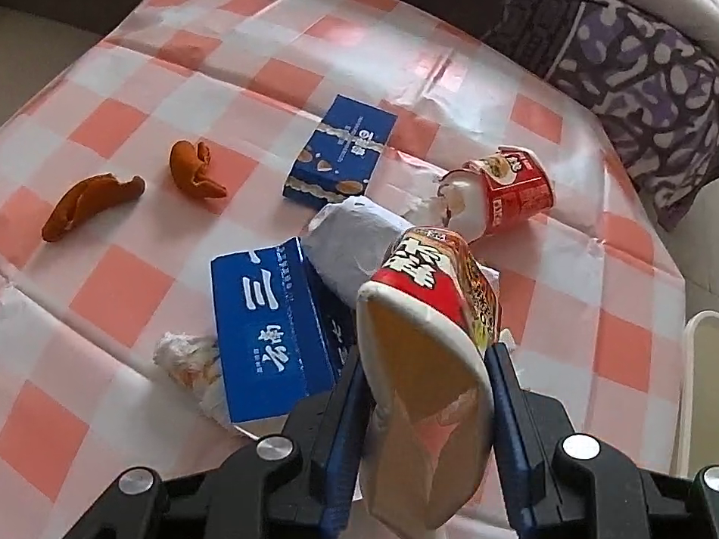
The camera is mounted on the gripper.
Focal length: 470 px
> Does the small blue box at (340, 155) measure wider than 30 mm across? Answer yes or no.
Yes
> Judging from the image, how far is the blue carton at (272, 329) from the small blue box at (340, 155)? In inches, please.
About 6.2 in
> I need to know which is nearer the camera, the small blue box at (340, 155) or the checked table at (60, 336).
The checked table
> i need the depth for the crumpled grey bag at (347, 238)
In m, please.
About 0.248 m
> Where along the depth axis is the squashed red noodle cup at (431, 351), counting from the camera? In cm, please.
About 9.0 cm
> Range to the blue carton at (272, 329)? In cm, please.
About 23.4 cm
